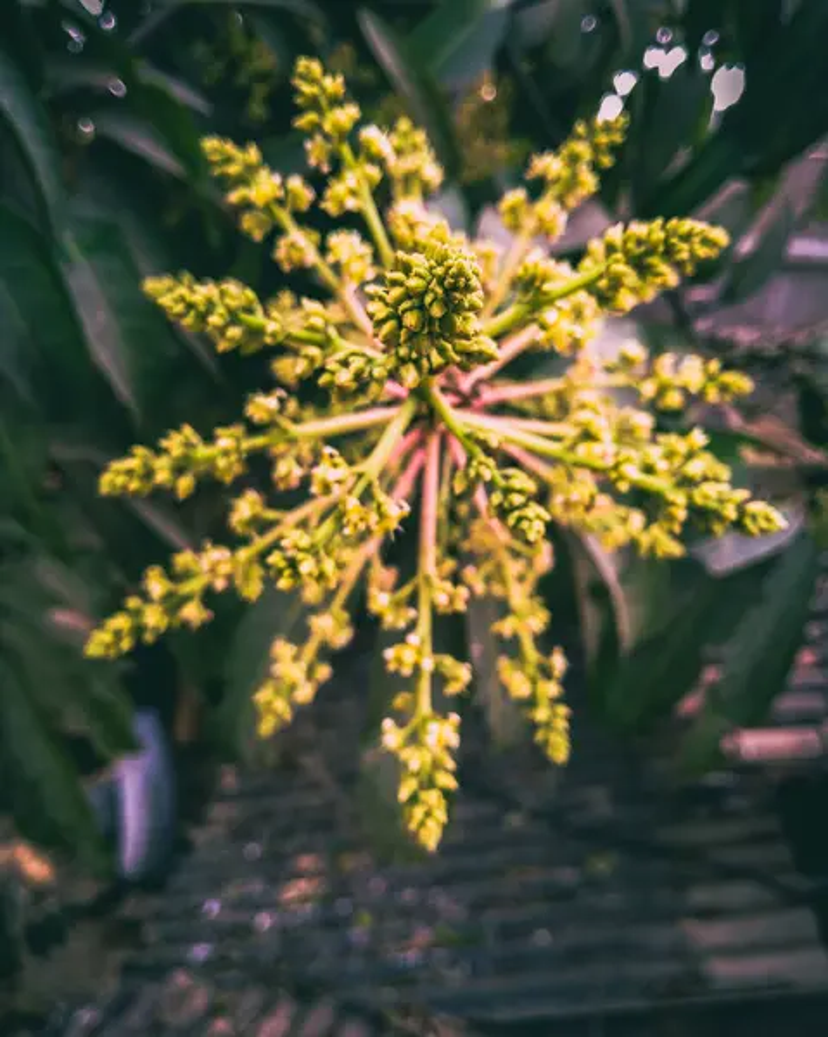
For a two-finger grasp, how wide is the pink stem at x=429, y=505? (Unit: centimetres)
0.4
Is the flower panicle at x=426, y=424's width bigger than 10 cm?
yep
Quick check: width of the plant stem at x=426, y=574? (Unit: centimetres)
0.5
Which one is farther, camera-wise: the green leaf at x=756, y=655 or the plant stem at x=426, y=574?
green leaf
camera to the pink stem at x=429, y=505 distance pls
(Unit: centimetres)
32.0
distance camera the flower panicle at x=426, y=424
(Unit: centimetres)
31.3
